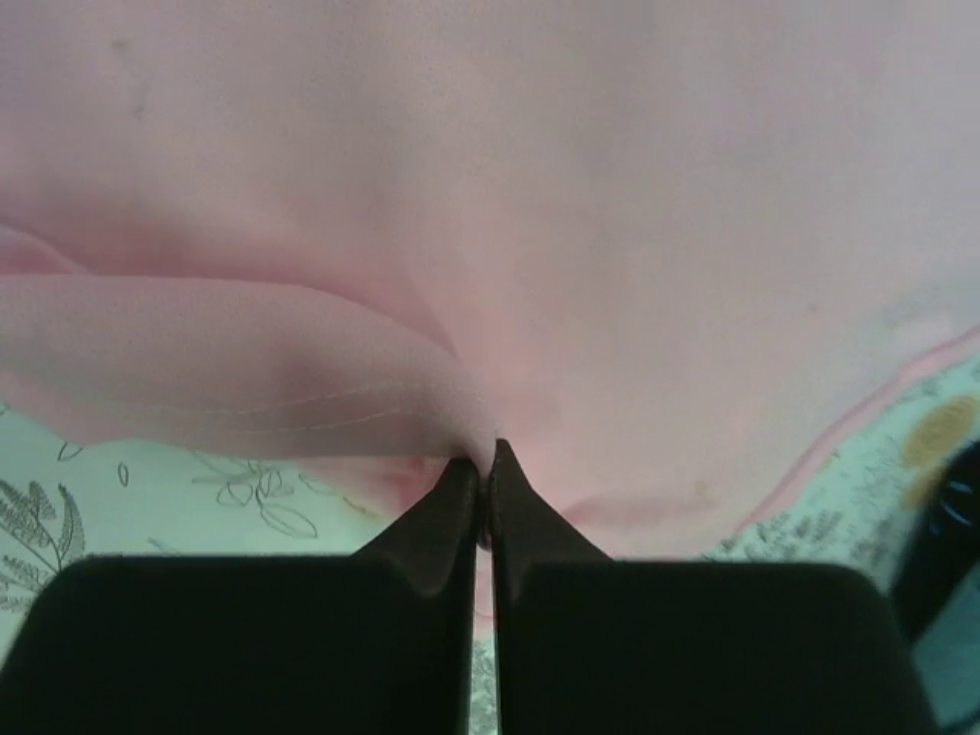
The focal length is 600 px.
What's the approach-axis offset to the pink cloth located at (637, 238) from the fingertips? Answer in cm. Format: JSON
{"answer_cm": 4.7}
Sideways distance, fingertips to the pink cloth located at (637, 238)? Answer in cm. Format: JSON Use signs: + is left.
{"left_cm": -4.0}
